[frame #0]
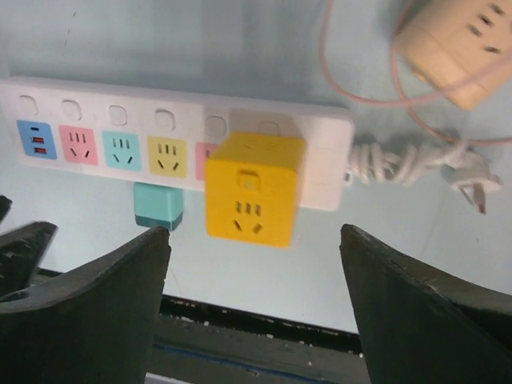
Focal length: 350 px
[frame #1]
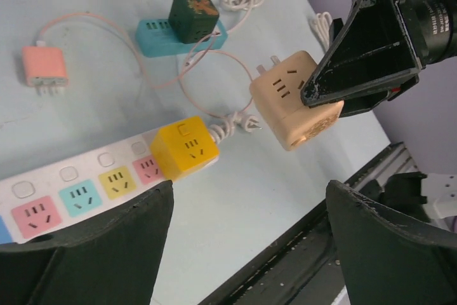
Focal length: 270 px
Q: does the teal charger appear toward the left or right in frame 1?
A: left
